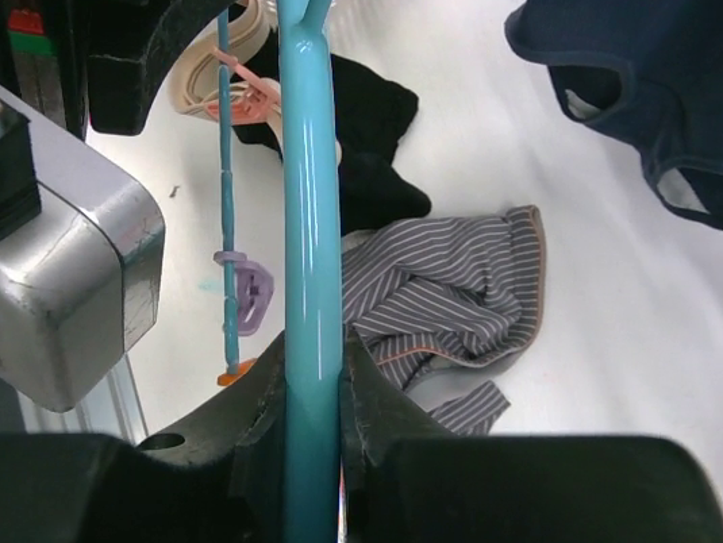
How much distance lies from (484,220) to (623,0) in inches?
7.92

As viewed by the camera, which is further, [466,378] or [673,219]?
[673,219]

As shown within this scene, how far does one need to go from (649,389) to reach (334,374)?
449mm

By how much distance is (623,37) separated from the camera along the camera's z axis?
274mm

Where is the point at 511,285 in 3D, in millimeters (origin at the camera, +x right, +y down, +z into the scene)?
(121, 12, 439)

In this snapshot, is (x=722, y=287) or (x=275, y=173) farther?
(x=722, y=287)

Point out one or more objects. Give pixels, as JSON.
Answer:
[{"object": "pink clip", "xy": [247, 96]}, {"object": "purple clip", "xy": [247, 287]}]

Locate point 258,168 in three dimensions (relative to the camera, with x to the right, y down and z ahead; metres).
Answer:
(-0.088, -0.088, 0.452)

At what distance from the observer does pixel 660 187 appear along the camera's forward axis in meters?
0.38

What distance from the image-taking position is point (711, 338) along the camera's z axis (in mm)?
479

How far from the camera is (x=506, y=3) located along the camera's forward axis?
496 millimetres

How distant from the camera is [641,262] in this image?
1.576 feet

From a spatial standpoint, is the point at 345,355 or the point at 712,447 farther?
the point at 712,447

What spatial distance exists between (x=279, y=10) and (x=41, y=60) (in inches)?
2.12

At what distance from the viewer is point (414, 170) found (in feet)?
1.53

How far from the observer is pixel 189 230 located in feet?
1.45

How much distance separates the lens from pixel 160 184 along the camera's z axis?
441mm

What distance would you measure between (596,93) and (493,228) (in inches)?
4.76
